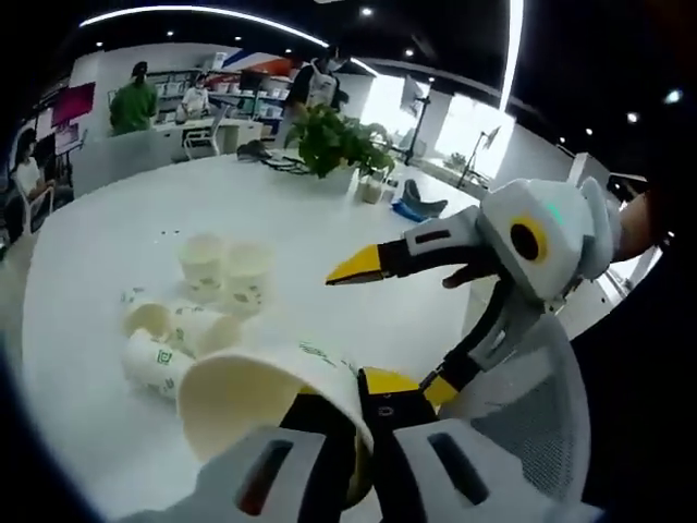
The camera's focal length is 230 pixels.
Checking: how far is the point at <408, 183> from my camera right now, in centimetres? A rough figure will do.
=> It's 79 centimetres away.
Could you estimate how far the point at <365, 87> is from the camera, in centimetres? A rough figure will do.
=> Close to 440 centimetres.
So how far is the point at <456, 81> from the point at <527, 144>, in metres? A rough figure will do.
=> Roughly 2.07 metres.
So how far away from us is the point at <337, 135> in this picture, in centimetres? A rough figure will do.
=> It's roughly 65 centimetres from the lens.
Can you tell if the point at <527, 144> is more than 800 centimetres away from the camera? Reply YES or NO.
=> NO
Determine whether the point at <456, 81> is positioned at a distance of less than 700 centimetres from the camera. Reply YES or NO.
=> YES
